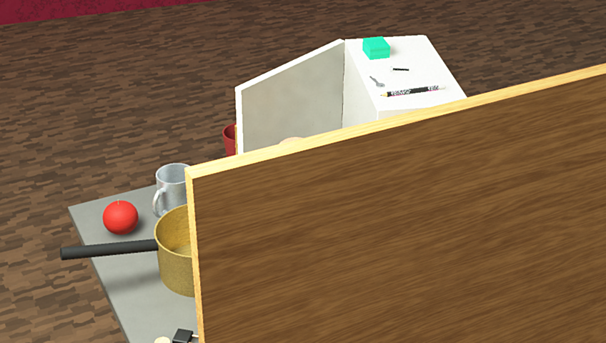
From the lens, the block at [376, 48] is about 5.4 ft away.
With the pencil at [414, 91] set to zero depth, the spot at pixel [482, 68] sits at 8.0 ft.
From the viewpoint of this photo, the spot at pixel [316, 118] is 5.8 ft away.
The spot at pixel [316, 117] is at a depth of 5.8 ft.
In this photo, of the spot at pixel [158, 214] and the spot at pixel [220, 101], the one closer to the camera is the spot at pixel [158, 214].
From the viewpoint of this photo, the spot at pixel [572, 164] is 3.4 ft away.
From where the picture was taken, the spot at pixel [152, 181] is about 10.4 ft away.
